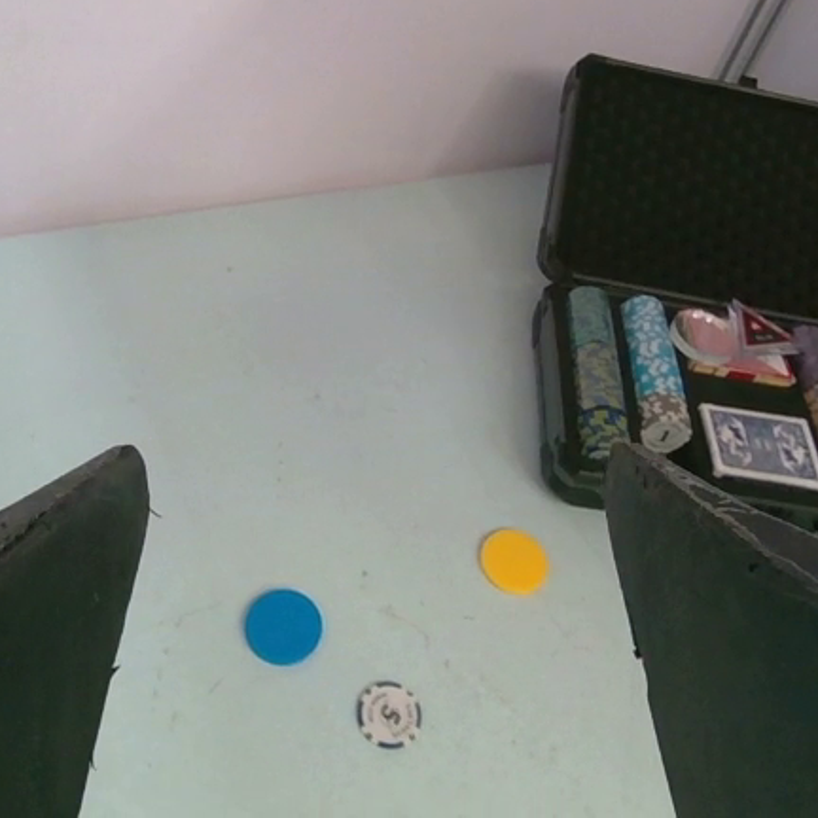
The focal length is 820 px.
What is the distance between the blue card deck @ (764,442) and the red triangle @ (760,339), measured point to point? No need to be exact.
~11cm
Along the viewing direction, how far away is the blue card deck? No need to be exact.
~63cm
